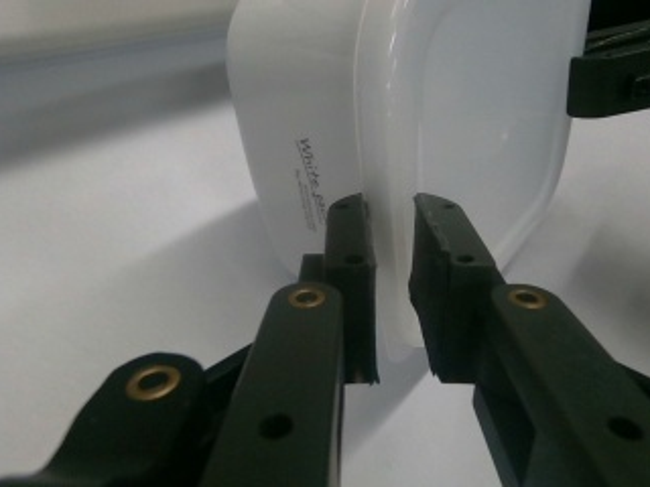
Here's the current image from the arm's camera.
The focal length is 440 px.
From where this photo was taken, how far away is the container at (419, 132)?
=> Around 103 millimeters
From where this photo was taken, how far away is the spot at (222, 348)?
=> Around 156 millimeters
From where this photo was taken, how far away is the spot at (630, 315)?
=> Around 246 millimeters
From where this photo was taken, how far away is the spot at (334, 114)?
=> Around 109 millimeters
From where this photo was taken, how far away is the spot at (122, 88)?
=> Around 200 millimeters
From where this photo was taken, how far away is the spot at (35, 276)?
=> Around 148 millimeters
